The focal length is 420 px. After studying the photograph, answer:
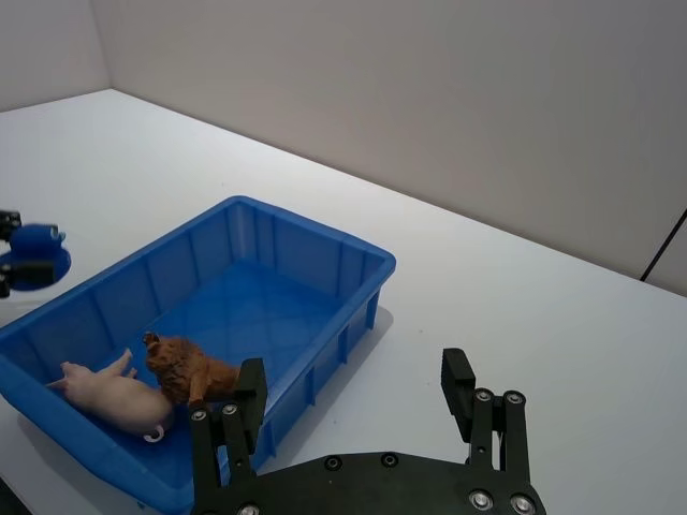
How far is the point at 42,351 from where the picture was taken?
286 millimetres

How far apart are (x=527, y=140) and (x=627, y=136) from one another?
0.096 m

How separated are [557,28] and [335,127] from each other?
302 mm

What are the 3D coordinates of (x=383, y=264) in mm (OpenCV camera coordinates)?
(35, 5, 349)

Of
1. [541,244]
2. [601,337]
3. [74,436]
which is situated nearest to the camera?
[74,436]

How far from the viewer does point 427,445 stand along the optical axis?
303mm

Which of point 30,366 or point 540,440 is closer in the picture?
point 30,366

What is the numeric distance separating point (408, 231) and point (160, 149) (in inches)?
15.94

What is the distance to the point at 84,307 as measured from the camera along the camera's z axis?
11.96 inches

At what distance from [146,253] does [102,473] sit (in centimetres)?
17.9

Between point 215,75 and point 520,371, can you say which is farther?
point 215,75

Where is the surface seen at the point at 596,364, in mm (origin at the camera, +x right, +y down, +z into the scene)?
(226, 94, 372)

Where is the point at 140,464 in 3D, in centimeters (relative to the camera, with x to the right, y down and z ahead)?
(-9.8, 10.1, 20.4)

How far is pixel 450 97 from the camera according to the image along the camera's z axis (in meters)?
0.503

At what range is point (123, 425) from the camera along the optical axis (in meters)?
0.274

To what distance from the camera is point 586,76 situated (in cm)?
41.8

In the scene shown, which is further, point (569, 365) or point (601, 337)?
point (601, 337)

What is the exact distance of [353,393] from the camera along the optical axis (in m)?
0.333

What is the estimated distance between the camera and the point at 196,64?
27.64 inches

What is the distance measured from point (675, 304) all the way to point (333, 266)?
1.194ft

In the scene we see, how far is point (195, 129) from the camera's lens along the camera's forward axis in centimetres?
71.9

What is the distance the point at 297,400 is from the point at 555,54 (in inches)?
16.29

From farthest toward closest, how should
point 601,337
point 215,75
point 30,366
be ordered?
point 215,75 > point 601,337 > point 30,366
